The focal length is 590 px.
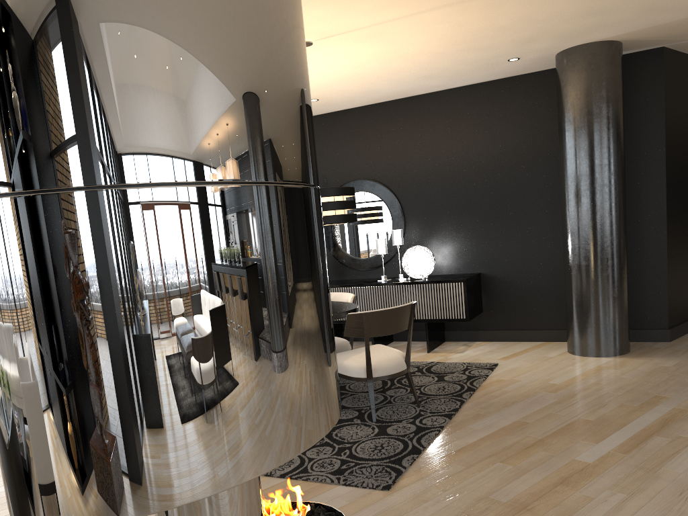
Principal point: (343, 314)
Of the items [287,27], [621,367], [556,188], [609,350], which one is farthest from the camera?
[556,188]

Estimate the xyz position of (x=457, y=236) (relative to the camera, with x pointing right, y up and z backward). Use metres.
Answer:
(1.25, 0.86, -6.51)

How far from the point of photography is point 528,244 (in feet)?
20.3

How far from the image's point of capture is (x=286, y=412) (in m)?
1.28

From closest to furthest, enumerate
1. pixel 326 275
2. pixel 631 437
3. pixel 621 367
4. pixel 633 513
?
pixel 326 275 < pixel 633 513 < pixel 631 437 < pixel 621 367

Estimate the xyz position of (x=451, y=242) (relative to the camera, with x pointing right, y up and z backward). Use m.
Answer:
(1.18, 0.80, -6.55)

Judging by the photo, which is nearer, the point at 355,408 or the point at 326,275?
the point at 326,275

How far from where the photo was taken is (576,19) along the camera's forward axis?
4.36 m

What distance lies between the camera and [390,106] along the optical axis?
660cm

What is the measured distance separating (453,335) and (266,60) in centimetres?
571

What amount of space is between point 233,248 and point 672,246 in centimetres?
571

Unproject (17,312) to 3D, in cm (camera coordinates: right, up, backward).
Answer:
(-56, 0, -101)

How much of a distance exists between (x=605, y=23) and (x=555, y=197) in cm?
179

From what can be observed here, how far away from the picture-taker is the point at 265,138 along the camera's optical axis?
1.22 m

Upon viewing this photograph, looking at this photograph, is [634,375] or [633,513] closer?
[633,513]

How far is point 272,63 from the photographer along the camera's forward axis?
1241mm

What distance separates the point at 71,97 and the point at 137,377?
0.48m

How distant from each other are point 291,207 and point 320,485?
7.50 ft

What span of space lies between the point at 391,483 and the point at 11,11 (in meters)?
2.74

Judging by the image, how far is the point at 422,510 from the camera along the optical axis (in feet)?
9.41

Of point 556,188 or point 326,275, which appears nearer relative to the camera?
point 326,275

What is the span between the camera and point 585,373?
4.93 m

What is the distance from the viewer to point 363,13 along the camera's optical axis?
3.84 m
